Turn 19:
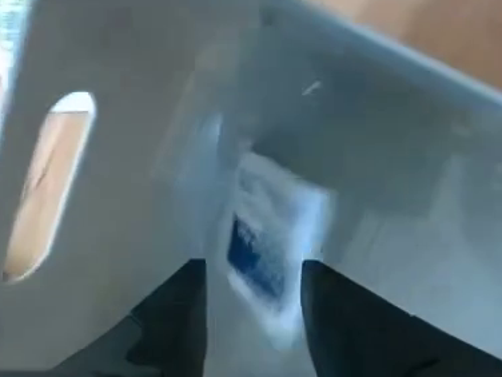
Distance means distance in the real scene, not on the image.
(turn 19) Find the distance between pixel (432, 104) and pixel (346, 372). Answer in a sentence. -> The actual distance between pixel (432, 104) and pixel (346, 372) is close to 95mm.
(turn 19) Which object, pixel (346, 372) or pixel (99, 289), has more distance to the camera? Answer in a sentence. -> Of pixel (346, 372) and pixel (99, 289), the more remote from the camera is pixel (99, 289).
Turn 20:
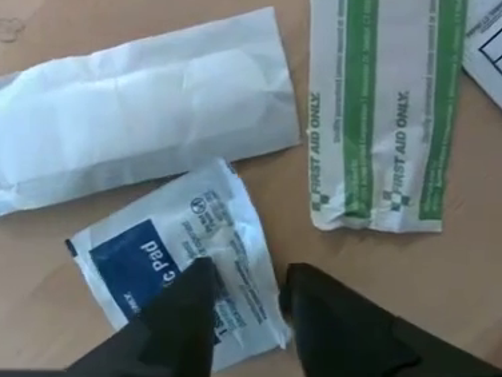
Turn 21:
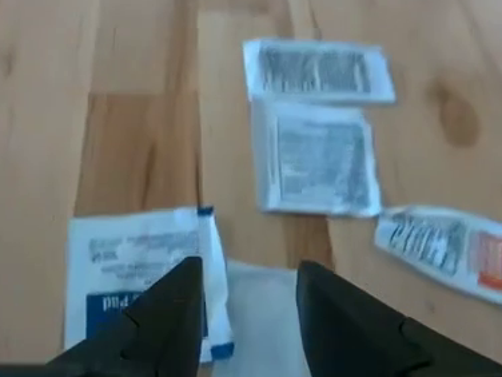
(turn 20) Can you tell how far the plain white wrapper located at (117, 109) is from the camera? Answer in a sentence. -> The plain white wrapper located at (117, 109) has a depth from the camera of 102mm.
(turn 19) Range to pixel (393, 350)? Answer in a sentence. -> The depth of pixel (393, 350) is 64mm.
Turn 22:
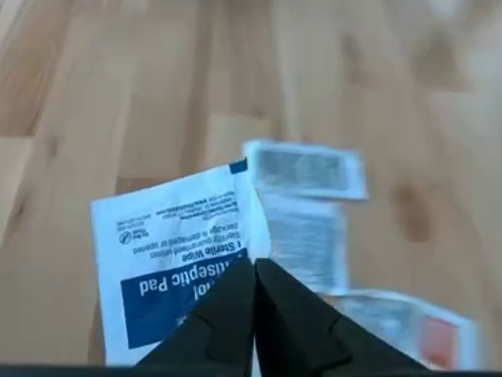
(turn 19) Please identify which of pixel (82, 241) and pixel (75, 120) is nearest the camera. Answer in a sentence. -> Out of pixel (82, 241) and pixel (75, 120), closest to the camera is pixel (82, 241).
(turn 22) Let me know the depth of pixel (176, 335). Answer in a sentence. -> The distance from the camera to pixel (176, 335) is 64mm.
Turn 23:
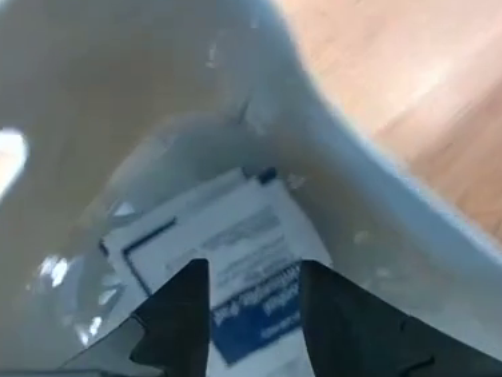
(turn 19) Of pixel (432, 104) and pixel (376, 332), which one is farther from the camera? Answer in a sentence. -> Between pixel (376, 332) and pixel (432, 104), the object deeper in the scene is pixel (432, 104).
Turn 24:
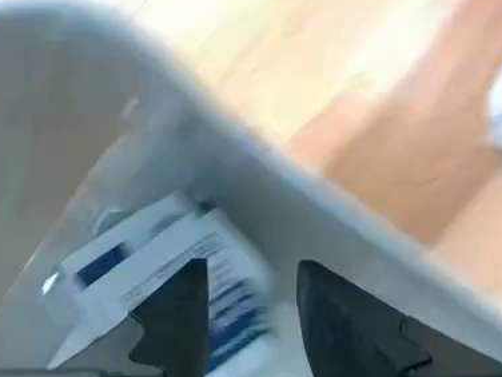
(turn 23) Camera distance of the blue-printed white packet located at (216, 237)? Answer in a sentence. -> The picture puts the blue-printed white packet located at (216, 237) at a depth of 134mm.
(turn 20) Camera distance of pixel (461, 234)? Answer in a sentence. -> Seen from the camera, pixel (461, 234) lies at a depth of 106mm.
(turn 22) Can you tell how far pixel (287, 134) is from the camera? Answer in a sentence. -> The z-distance from the camera to pixel (287, 134) is 248mm.
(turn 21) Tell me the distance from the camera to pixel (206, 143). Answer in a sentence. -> Along the camera's viewing axis, pixel (206, 143) is 167mm out.
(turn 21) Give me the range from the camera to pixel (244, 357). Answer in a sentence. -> Measured from the camera, pixel (244, 357) is 128mm away.
